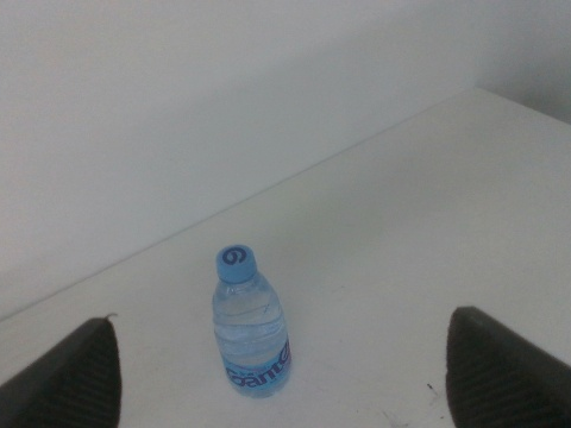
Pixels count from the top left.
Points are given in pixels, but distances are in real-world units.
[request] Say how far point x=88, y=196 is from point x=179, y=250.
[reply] 135 mm
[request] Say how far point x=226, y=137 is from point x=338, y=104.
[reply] 176 mm
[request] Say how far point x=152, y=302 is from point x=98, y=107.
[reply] 229 mm
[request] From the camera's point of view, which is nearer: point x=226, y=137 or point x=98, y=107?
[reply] point x=98, y=107
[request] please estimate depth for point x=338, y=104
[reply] 755 mm
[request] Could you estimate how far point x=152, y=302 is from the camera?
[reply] 626 mm
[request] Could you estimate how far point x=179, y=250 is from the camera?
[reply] 689 mm
